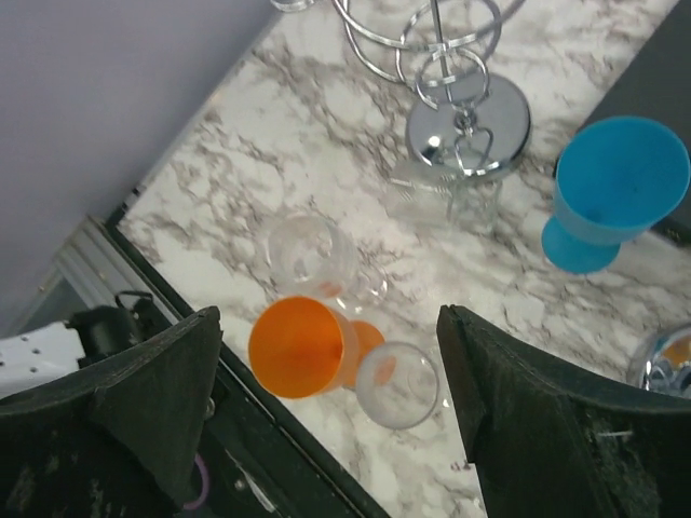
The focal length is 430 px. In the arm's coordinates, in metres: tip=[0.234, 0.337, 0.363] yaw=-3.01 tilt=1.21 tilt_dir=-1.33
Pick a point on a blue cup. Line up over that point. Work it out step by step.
Blue cup: pixel (624, 167)
Going straight down, the gripper lands at: (403, 355)
Error right in the image ≈ 0.174 m
Error up in the image ≈ 0.148 m
Image right, in the arm's axes = (cos(yaw), sin(yaw)) = (cos(-3.01), sin(-3.01)) = (-0.991, -0.131)
Image up, in the arm's axes = (-sin(yaw), cos(yaw)) = (0.131, -0.991)
Move = error right × image right + error up × image up = 0.174 × (-0.991, -0.131) + 0.148 × (0.131, -0.991) = (-0.153, -0.169) m
New position = tip + move = (0.234, 0.337) + (-0.153, -0.169) = (0.081, 0.168) m
Length of the move = √((-0.153)² + (-0.169)²) = 0.228 m
Lined up before the move (within 0.02 m)? 0.228 ≥ 0.02, so no
